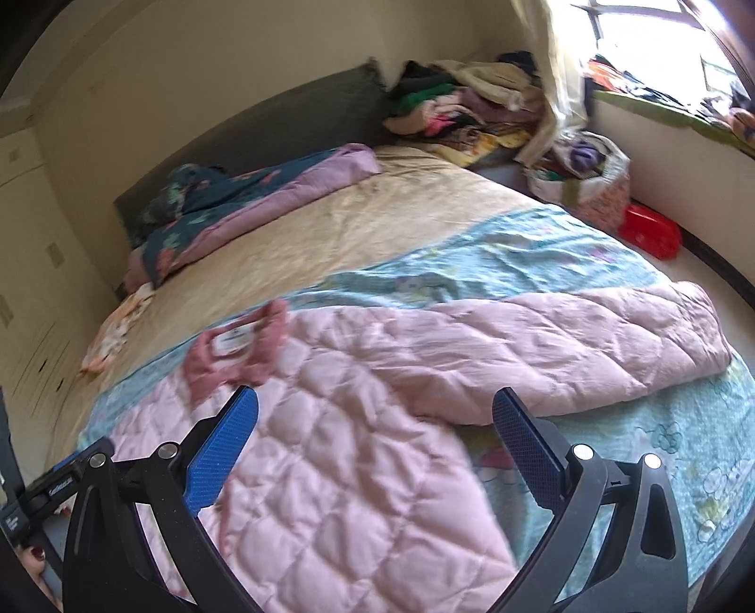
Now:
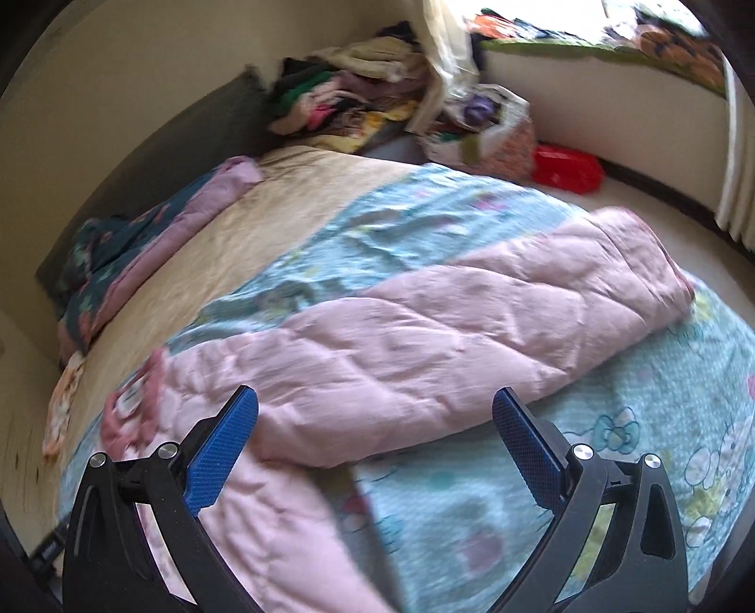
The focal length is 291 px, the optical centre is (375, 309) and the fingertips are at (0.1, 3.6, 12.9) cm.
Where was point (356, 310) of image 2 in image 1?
[507, 311]
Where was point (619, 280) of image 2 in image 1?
[685, 335]
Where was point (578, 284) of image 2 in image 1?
[659, 331]
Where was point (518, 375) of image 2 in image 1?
[620, 380]
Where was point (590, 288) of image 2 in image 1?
[666, 335]
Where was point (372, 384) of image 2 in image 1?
[524, 366]
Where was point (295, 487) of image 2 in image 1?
[447, 439]
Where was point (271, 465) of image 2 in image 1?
[424, 420]
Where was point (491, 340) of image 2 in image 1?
[603, 354]
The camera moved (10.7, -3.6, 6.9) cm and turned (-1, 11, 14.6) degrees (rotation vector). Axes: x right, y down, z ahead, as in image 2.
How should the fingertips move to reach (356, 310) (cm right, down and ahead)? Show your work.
Match in image 1: (507, 311)
Lens distortion: too large to triangulate
Depth ≈ 27.1 cm
Right of the camera = (x − centre x) × depth ÷ focal length = (356 − 375) × 27.1 ÷ 291 = -1.8 cm
Down from the camera = (y − centre y) × depth ÷ focal length = (310 − 309) × 27.1 ÷ 291 = 0.1 cm
From the fingertips = (right, down, depth) − fingertips = (-1.8, 0.1, 27.1) − (0.1, 3.6, 12.9) = (-1.9, -3.5, 14.2) cm
Would the fingertips close on that exact spot? no
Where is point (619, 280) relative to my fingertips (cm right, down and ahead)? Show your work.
Match in image 1: (685, 335)
Lens distortion: too large to triangulate
Depth ≈ 17.6 cm
Right of the camera ≈ 20.3 cm
Down from the camera ≈ -2.4 cm
From the fingertips = (right, down, depth) − fingertips = (20.3, -2.4, 17.6) − (0.1, 3.6, 12.9) = (20.2, -6.0, 4.7) cm
Would the fingertips close on that exact spot? no
